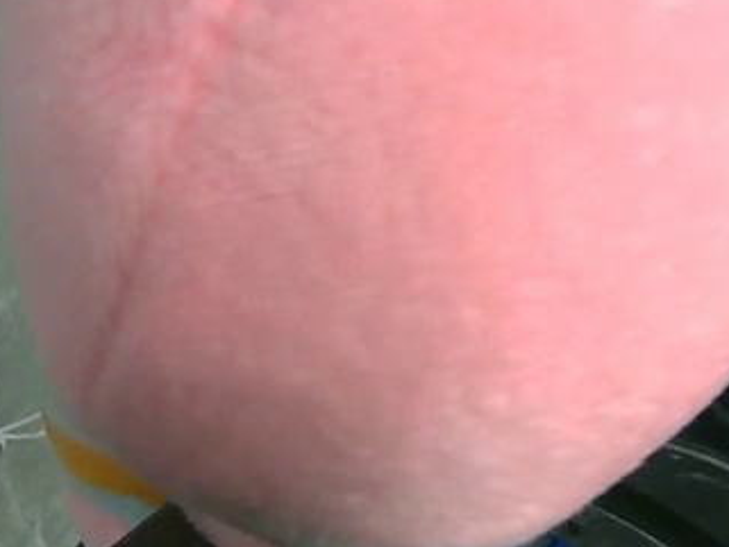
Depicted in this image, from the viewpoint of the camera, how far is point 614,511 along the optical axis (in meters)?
0.22

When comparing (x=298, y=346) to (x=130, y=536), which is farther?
(x=130, y=536)

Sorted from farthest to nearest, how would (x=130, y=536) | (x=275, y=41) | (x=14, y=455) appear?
(x=14, y=455) → (x=130, y=536) → (x=275, y=41)

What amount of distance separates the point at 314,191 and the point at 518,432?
26 millimetres

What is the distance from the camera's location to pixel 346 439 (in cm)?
7.3

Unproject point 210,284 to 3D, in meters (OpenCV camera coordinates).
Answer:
(-0.012, 0.001, 0.069)

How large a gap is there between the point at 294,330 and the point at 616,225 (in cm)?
2.6

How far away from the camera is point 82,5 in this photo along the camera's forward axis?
0.216 feet

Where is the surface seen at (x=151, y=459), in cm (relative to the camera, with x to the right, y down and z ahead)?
(-1.9, 1.7, 7.7)

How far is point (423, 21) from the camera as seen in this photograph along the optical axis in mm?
62

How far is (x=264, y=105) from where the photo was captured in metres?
0.06

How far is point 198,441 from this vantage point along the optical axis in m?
0.07

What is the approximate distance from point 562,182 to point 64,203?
38mm

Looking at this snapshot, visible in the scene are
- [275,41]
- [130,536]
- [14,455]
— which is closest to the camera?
[275,41]

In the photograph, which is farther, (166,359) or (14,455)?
(14,455)

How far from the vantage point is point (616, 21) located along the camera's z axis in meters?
0.06

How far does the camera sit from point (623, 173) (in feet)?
0.22

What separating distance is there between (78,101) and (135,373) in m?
0.02

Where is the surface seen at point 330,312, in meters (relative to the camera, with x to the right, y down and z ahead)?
(-0.003, 0.003, 0.069)

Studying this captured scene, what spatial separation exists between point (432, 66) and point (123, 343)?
0.108ft

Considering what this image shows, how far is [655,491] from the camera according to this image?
0.21 m

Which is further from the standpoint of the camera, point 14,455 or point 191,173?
point 14,455
